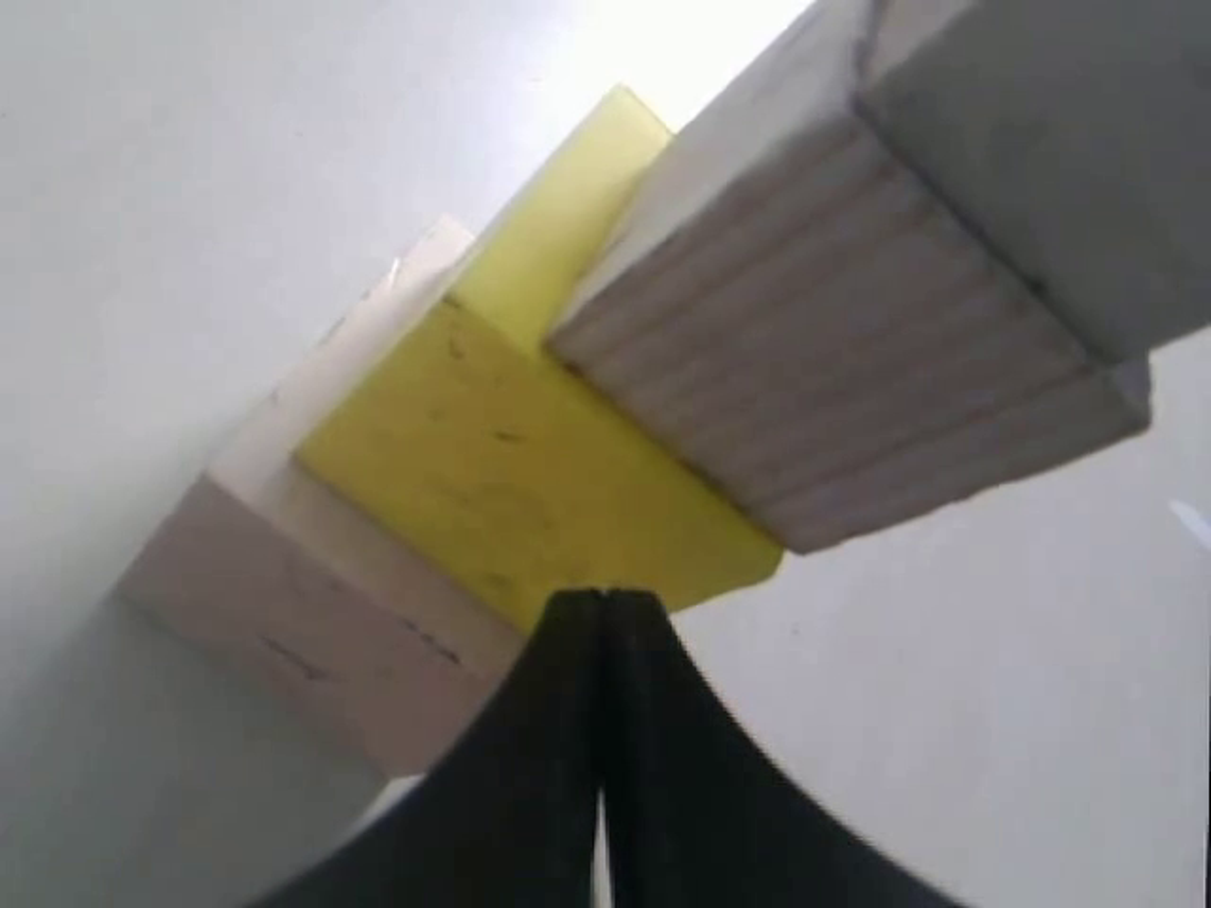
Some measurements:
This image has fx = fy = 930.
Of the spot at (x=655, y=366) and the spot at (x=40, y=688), the spot at (x=655, y=366) is higher.
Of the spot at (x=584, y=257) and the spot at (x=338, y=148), the spot at (x=584, y=257) is higher.
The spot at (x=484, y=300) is 5 inches above the work surface.
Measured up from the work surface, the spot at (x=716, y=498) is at 5 inches.
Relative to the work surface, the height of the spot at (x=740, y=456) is 6 inches.
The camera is 9 inches above the work surface.
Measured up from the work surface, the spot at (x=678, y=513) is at 5 inches.
